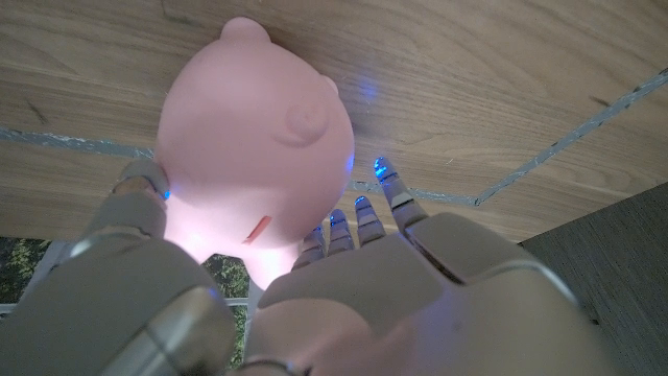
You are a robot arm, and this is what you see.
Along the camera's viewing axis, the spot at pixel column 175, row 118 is 11.0 centimeters out.
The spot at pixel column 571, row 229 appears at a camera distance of 131.3 centimeters.
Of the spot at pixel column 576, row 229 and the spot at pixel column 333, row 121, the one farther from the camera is the spot at pixel column 576, row 229.
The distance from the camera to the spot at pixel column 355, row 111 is 20.6 centimeters.
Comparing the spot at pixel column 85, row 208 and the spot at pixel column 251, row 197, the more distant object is the spot at pixel column 85, row 208.
